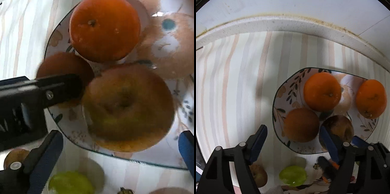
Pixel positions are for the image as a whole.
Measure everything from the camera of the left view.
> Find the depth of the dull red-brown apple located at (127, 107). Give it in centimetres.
9.7 cm
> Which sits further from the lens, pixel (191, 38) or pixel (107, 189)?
pixel (107, 189)
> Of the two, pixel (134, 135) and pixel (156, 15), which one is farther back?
pixel (156, 15)
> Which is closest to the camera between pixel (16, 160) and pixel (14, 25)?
pixel (16, 160)
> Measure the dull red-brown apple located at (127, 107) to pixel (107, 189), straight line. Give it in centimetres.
13.7 cm
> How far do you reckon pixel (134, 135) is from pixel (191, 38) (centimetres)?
9.9 cm
